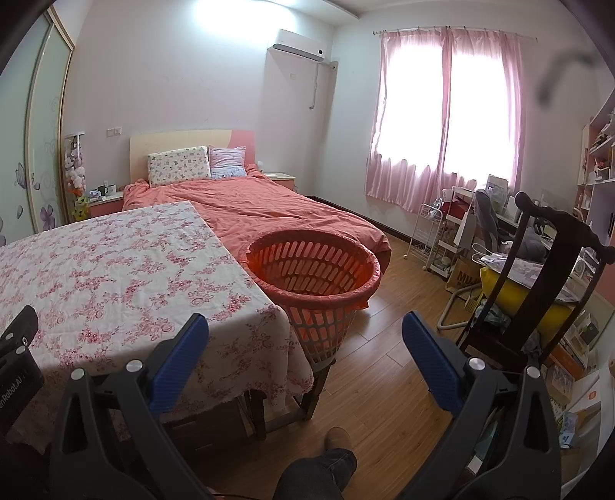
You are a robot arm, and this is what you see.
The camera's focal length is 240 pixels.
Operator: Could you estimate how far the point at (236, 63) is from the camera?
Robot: Close to 206.2 cm.
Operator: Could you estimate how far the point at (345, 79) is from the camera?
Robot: Close to 266.8 cm.
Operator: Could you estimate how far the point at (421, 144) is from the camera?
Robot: Close to 212.0 cm.
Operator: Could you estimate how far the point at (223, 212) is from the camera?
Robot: Close to 143.7 cm.
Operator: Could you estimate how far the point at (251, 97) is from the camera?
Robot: Close to 239.7 cm.
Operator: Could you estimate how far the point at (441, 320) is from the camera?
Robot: Close to 132.0 cm.
